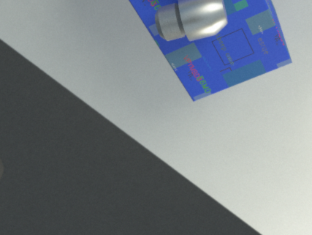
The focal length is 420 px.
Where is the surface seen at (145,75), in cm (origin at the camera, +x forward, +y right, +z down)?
(33.5, -0.8, -3.3)

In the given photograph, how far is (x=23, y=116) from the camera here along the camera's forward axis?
146.3 cm

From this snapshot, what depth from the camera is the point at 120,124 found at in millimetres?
371

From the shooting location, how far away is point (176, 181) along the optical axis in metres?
1.61

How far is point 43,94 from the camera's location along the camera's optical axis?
1394mm

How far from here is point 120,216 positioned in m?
1.77

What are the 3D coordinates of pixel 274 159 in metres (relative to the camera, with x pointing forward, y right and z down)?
(0.383, 0.110, 0.039)

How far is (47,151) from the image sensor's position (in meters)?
1.56

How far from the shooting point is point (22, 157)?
1594 millimetres

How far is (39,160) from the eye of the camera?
5.238 ft

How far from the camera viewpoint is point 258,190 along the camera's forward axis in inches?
16.20
